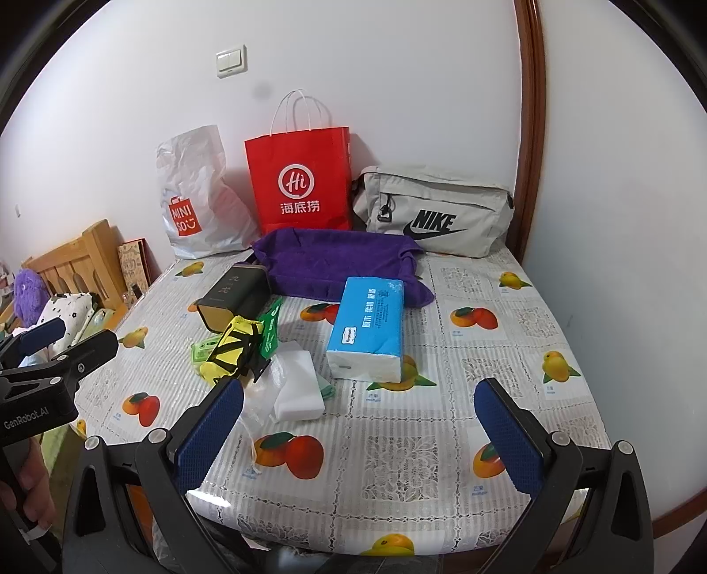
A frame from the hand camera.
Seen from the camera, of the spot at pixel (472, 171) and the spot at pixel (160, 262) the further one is the spot at pixel (160, 262).
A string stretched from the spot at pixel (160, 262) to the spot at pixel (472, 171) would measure 111.4cm.
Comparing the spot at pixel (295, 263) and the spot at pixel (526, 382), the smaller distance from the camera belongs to the spot at pixel (526, 382).
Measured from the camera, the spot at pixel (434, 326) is 41.4cm away.
